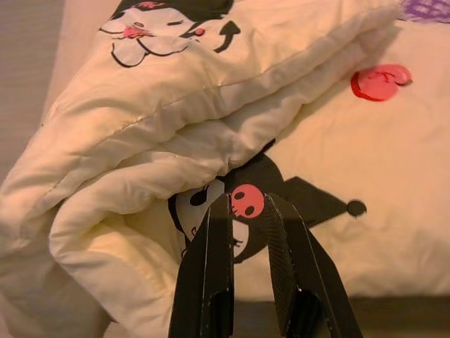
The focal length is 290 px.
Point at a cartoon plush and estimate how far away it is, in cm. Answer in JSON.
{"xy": [157, 28], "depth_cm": 34.7}
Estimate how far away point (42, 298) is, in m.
0.223
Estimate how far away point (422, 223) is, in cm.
28.3
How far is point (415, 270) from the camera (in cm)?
27.8
